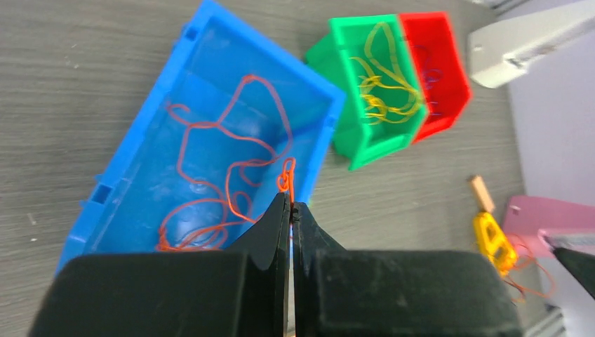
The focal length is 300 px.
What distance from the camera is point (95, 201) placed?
0.190 m

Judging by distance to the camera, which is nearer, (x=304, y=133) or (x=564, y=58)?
(x=304, y=133)

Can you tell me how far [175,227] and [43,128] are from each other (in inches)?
5.74

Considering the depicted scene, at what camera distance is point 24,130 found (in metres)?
0.262

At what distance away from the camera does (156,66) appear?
322mm

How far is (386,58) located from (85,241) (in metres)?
0.408

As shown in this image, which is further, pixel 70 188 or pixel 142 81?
pixel 142 81

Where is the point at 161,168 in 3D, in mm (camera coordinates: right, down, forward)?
(-139, 0, 309)

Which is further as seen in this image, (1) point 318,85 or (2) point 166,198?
(2) point 166,198

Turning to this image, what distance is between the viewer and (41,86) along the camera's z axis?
0.890 ft

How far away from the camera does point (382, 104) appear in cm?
43.5

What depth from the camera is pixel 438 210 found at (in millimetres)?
520

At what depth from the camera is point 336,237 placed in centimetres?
41.0

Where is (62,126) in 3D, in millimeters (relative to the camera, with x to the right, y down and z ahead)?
(-216, -39, 276)

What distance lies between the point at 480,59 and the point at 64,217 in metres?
0.719

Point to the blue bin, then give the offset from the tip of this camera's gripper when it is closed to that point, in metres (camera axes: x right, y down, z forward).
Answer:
(232, 63), offset (-0.060, -0.121, 0.146)

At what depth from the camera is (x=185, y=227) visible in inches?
12.35

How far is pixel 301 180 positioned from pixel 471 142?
0.471m
